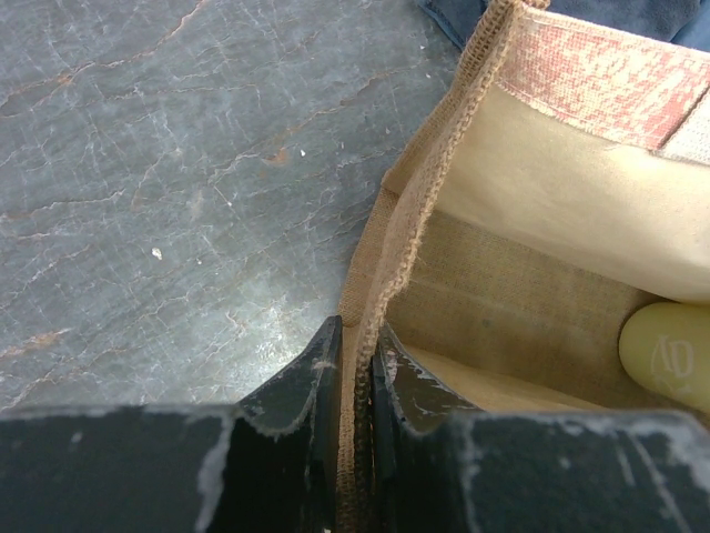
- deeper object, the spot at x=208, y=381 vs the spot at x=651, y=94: the spot at x=208, y=381
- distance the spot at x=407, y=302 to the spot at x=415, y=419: 29.3 cm
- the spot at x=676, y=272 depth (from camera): 24.1 cm
